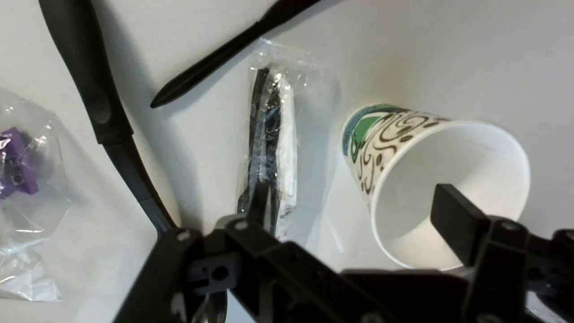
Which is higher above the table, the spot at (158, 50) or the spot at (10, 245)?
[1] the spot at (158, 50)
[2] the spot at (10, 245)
2
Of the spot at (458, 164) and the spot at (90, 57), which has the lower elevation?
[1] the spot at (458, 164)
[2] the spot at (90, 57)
2
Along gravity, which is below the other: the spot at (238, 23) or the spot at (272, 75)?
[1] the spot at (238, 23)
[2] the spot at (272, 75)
1
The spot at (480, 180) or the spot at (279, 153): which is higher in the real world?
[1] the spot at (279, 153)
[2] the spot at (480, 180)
2
